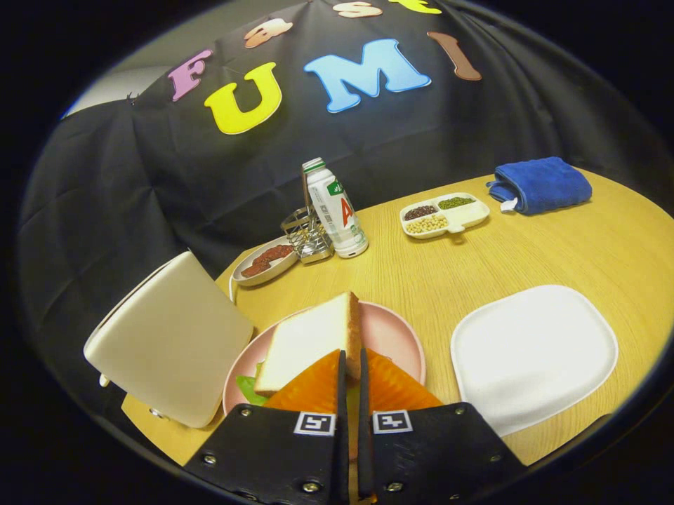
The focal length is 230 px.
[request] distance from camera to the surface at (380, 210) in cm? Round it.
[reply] 60 centimeters.
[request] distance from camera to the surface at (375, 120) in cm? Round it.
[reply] 61 centimeters.
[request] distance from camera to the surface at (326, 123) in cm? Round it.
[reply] 64 centimeters.
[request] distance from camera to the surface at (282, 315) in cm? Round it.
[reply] 34 centimeters.
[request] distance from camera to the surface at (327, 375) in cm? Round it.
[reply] 11 centimeters.
